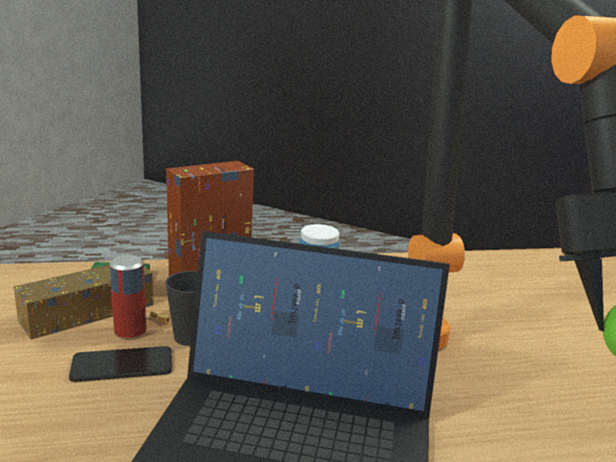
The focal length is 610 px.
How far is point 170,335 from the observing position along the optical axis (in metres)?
1.03

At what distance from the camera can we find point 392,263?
0.84m

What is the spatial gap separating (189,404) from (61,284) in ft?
1.15

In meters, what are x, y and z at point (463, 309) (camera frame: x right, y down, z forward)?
(0.303, 0.153, 1.182)

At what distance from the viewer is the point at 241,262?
879 millimetres

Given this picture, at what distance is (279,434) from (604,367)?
0.58 m

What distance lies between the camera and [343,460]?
0.76m

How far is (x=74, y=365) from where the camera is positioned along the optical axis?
91.8cm

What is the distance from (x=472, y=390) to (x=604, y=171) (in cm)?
45.9

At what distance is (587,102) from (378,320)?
0.40 metres

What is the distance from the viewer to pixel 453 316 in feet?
3.77

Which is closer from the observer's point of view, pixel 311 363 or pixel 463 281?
pixel 311 363

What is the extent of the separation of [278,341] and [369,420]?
16.8 cm

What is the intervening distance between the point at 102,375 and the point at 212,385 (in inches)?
6.55

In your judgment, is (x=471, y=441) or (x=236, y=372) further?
(x=236, y=372)

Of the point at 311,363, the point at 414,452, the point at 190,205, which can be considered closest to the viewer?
the point at 414,452

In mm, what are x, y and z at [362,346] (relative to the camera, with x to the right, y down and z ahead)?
(77, 163, 856)

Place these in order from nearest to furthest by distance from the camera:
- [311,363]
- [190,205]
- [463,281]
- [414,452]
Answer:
[414,452] → [311,363] → [190,205] → [463,281]

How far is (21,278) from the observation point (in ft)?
3.91

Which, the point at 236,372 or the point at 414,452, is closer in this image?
the point at 414,452

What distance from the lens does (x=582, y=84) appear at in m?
0.61

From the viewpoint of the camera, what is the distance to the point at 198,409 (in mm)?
835

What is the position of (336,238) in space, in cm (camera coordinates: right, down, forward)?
(5.2, 1.3, 111.2)
